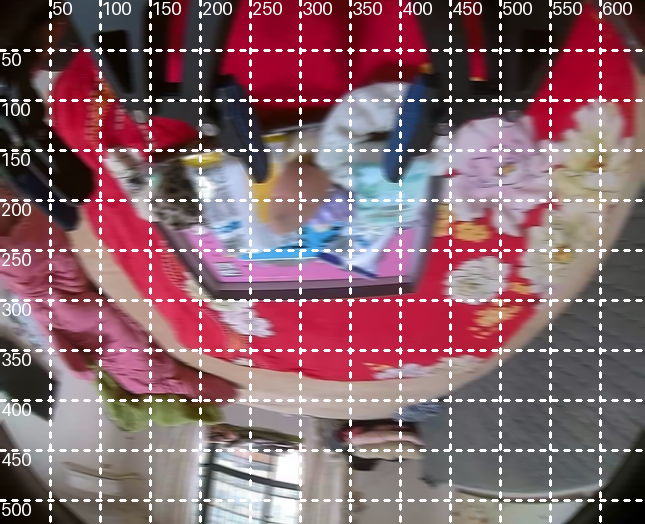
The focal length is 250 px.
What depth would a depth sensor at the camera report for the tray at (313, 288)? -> Depth: 337 mm.
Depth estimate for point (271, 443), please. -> 2052 mm.
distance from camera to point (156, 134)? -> Point (156, 134) sits about 200 mm away.
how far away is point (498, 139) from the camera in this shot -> Close to 163 mm.
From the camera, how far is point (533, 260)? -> It's about 255 mm away.
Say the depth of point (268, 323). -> Roughly 439 mm.
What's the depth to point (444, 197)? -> Somewhere near 227 mm.
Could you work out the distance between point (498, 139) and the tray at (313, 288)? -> Roughly 285 mm.
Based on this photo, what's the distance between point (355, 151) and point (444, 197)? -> Best guess: 125 mm.
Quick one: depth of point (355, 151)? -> Close to 153 mm.
